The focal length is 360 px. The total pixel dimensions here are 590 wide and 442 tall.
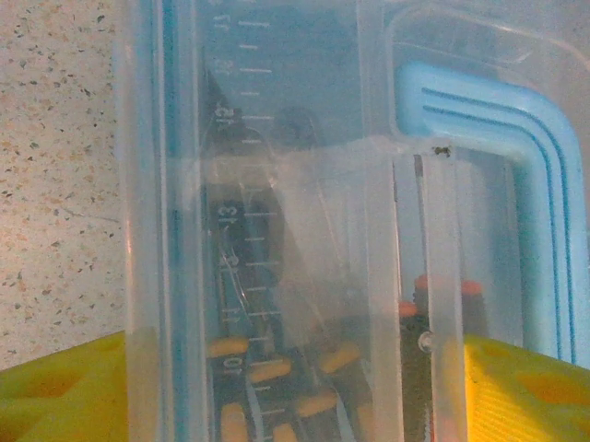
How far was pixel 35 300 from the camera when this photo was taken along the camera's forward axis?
170 mm

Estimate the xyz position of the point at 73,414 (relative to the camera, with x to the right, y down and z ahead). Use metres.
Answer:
(-0.038, 0.033, 0.061)

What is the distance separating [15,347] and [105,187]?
8.6 centimetres

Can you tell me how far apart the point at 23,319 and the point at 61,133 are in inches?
3.60

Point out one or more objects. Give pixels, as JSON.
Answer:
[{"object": "blue handle", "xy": [489, 120]}, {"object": "ruler", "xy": [235, 175]}]

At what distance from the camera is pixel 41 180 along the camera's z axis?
173mm

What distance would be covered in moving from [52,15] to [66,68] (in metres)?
0.027

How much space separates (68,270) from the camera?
0.174 m

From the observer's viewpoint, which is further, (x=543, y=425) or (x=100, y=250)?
(x=100, y=250)

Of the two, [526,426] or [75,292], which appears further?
[75,292]

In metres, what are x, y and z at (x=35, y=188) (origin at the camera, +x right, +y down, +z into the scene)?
(-0.126, -0.016, 0.172)

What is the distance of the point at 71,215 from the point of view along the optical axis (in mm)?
176

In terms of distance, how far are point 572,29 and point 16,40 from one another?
1.127 ft

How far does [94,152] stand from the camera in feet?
0.589

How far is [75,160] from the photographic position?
0.177 metres

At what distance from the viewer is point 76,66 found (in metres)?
0.179

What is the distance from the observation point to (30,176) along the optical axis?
0.172 meters
